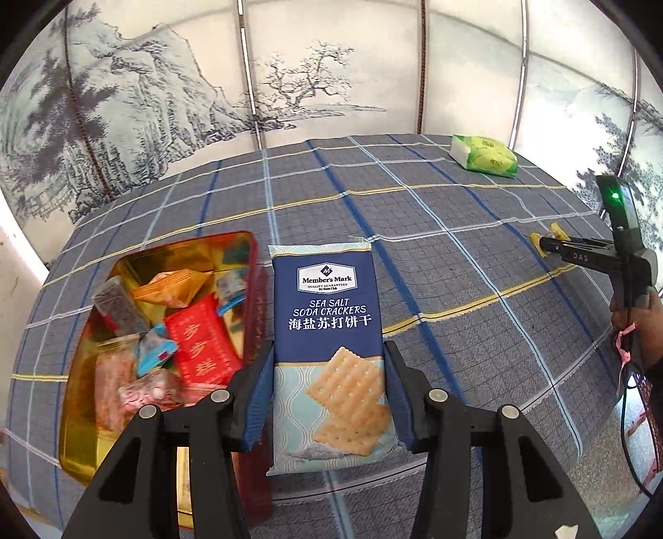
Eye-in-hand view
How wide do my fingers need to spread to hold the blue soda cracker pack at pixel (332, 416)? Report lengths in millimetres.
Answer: 46 mm
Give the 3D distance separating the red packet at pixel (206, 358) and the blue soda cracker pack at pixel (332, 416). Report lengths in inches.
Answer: 5.1 in
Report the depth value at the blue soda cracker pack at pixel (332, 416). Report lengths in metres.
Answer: 0.094 m
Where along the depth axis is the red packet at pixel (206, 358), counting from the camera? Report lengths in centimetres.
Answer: 17.8 cm
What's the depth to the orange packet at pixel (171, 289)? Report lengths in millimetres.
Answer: 209 mm
